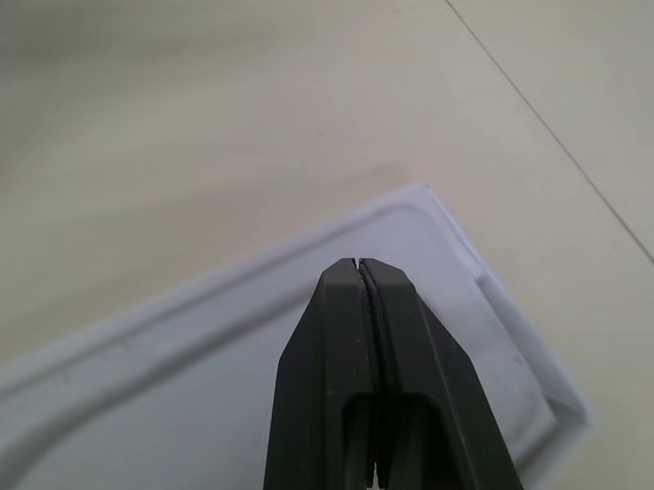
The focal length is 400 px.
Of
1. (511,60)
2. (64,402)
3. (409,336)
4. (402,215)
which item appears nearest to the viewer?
(409,336)

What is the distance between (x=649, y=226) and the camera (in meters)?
0.183

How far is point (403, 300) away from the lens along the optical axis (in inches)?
2.87

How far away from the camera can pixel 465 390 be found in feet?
0.199

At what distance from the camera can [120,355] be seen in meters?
0.099

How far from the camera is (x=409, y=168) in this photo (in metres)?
0.156

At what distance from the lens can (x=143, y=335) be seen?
103mm

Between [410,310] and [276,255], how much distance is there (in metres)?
0.061

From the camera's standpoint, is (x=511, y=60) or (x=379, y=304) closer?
(x=379, y=304)

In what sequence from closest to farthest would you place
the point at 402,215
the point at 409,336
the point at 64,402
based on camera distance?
the point at 409,336 → the point at 64,402 → the point at 402,215

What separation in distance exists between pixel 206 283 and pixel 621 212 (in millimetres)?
185

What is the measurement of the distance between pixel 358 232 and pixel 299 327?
0.221 ft

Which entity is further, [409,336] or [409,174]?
[409,174]

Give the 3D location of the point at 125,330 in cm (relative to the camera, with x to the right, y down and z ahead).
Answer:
(-5.1, 2.2, 10.3)

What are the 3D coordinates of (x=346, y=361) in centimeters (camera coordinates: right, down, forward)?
(0.4, 1.8, 6.1)

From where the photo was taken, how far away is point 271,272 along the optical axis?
0.392 ft

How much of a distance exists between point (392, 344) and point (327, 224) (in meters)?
0.075

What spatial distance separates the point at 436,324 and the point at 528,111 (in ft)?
0.557

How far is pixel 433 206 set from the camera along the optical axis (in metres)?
0.147

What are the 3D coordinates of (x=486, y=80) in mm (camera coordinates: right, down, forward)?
(82, -82, 198)

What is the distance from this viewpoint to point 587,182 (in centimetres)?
18.5

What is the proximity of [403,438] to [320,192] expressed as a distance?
0.095 meters
